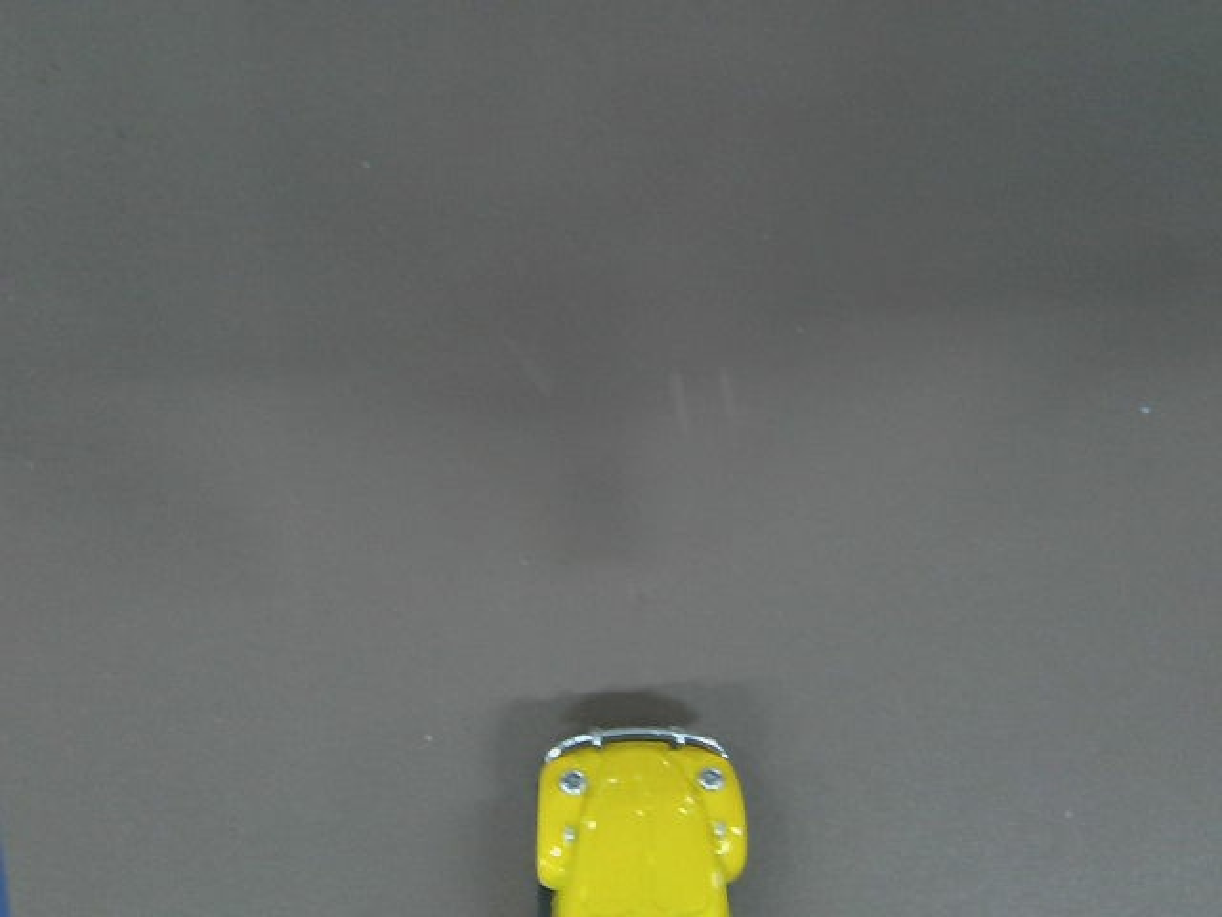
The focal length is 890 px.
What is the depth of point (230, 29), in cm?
20.3
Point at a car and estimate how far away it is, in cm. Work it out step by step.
Pixel: (642, 830)
Opposite edges: (535, 821), (747, 821)
Span in pixels = 747 - 535 = 212 px
True span ≈ 4.8 cm
Distance from the camera = focal length × true span / span in pixels = 890 × 4.8 / 212 = 20.2 cm
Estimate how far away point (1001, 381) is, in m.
0.22
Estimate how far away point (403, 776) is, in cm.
21.6
